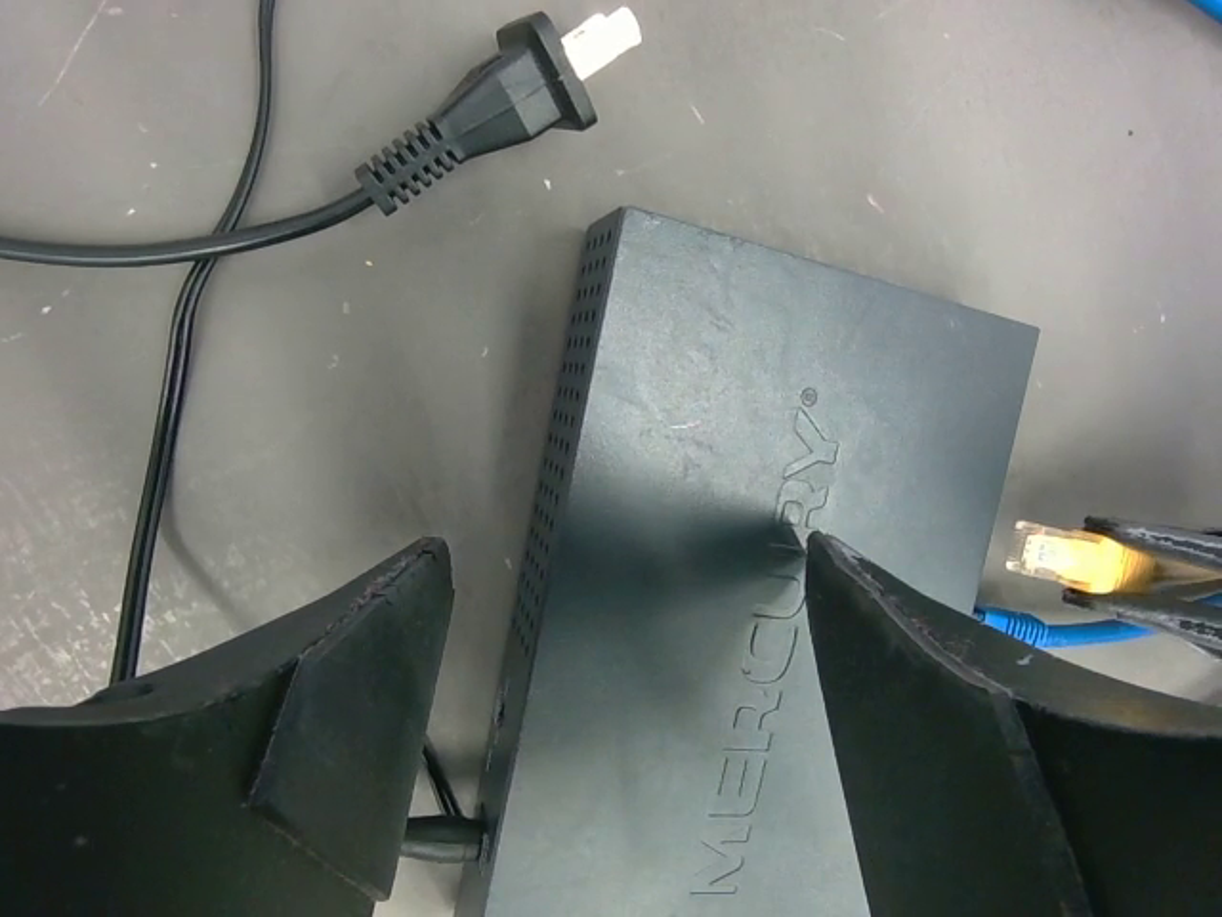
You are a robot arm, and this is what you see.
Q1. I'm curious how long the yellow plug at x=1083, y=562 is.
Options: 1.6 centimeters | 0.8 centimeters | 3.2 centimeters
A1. 3.2 centimeters

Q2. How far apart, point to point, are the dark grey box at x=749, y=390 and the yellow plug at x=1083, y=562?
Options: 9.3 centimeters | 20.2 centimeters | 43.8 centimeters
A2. 9.3 centimeters

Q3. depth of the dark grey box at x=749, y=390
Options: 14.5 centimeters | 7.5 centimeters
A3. 14.5 centimeters

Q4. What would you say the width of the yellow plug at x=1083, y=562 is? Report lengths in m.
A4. 0.013 meters

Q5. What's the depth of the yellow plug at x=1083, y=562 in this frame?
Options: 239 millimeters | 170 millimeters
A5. 170 millimeters

